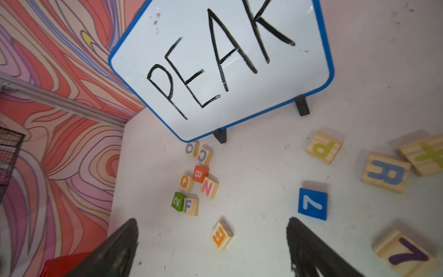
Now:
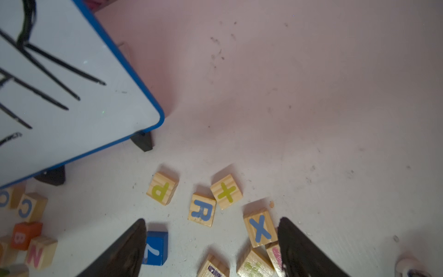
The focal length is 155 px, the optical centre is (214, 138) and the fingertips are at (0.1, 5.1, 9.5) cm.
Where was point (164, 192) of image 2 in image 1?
[328, 150]
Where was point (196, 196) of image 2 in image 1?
[375, 157]
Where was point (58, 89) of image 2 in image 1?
[259, 54]
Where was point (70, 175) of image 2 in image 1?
[230, 137]
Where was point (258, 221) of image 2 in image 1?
out of view
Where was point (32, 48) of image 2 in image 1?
[259, 21]
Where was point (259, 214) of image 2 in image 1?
out of view
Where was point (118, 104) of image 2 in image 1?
[296, 65]
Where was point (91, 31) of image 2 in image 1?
out of view
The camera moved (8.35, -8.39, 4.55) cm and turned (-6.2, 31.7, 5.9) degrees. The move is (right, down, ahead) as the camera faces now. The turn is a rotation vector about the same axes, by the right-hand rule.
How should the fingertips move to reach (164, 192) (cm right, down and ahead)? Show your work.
Match in image 1: (328, 150)
Lens distortion: small
Corrected for the turn = (328, 150) rotated by (6.2, -31.7, -5.9) degrees = (226, 127)
Shift in y = 127 - 192 = -65 px
Pixels from centre = 127 - 138 = -11 px
Depth = (focal length * move down - pixels from centre * move ahead) / shift = (155 * (-8.39) - (-11) * 4.55) / (-65) = (-1300.45 - (-50.05)) / (-65) = -1250.4 / (-65) = 19.2 cm
Right of the camera ≈ -6.2 cm
Down from the camera ≈ 6.3 cm
From the fingertips = (right, down, depth) - fingertips = (-6.2, 6.3, 19.2) - (0.1, 5.1, 9.5) = (-6.3, 1.2, 9.7) cm
Between the fingers? no
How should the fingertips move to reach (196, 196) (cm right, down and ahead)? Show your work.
Match in image 1: (375, 157)
Lens distortion: small
Corrected for the turn = (375, 157) rotated by (6.2, -31.7, -5.9) degrees = (254, 129)
Shift in y = 129 - 196 = -67 px
Pixels from centre = 129 - 138 = -9 px
Depth = (focal length * move down - pixels from centre * move ahead) / shift = (155 * (-8.39) - (-9) * 4.55) / (-67) = (-1300.45 - (-40.95)) / (-67) = -1259.5 / (-67) = 18.8 cm
Right of the camera ≈ -2.2 cm
Down from the camera ≈ 6.6 cm
From the fingertips = (right, down, depth) - fingertips = (-2.2, 6.6, 18.8) - (0.1, 5.1, 9.5) = (-2.3, 1.5, 9.3) cm
Between the fingers? no
